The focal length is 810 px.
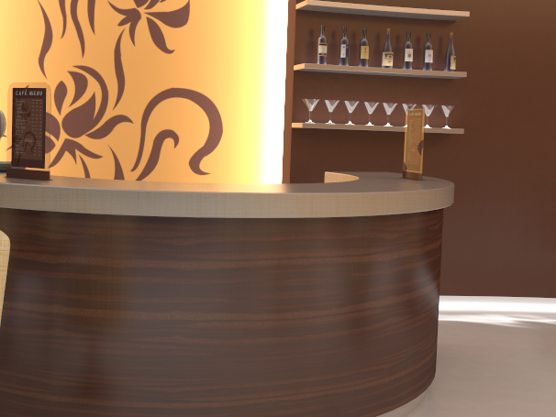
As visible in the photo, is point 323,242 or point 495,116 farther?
point 495,116

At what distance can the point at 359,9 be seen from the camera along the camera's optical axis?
582 centimetres

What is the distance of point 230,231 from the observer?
3.22 metres

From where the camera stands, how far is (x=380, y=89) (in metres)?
6.15

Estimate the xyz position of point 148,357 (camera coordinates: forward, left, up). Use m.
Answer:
(3.24, 0.51, -0.59)

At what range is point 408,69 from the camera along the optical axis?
6010 millimetres

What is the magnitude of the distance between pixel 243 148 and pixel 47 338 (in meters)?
3.59

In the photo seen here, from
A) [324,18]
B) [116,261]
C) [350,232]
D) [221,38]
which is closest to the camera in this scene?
[116,261]

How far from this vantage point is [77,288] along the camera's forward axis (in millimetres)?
3240

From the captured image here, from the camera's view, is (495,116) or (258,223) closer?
(258,223)

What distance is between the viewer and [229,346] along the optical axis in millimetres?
3270

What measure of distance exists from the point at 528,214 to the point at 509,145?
1.87 feet

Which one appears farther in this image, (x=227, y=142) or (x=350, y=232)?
(x=227, y=142)

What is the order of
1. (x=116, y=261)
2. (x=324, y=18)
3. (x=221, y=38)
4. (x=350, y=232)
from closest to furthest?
1. (x=116, y=261)
2. (x=350, y=232)
3. (x=324, y=18)
4. (x=221, y=38)

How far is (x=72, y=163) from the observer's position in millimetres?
6113

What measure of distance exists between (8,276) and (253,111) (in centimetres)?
362

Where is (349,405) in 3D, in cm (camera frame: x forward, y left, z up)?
(354, -31, -85)

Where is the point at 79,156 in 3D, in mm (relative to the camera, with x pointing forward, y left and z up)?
(6129, 1491, 394)

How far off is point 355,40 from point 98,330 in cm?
356

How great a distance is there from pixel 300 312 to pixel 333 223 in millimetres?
391

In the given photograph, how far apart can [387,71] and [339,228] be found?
2756 mm

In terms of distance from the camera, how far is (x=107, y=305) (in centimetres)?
323

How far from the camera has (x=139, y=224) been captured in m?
3.19
